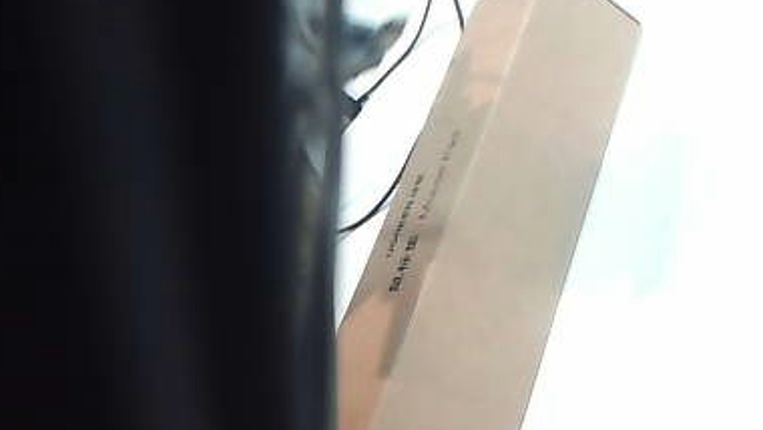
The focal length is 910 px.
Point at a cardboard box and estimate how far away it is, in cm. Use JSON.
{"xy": [442, 336], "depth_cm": 38.2}
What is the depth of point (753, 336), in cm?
31.4
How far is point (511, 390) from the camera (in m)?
0.390
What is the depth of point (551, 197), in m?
0.427
